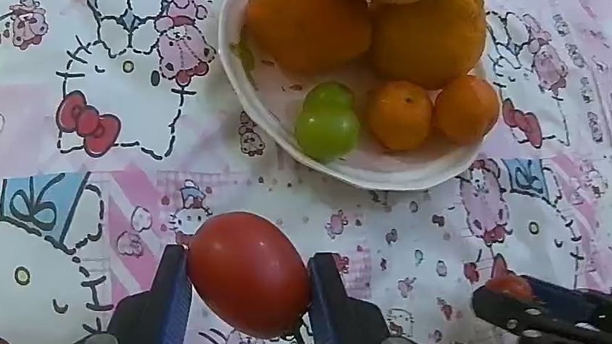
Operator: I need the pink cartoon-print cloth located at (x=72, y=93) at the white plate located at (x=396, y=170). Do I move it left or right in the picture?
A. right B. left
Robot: A.
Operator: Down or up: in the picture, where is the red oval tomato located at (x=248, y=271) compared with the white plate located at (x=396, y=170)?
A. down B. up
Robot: A.
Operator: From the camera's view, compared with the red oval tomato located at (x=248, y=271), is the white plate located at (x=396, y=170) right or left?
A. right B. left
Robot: A.
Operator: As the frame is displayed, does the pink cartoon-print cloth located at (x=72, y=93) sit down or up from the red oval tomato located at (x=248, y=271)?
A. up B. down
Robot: A.
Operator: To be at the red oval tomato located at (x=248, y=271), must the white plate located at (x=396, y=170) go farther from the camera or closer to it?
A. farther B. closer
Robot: B.
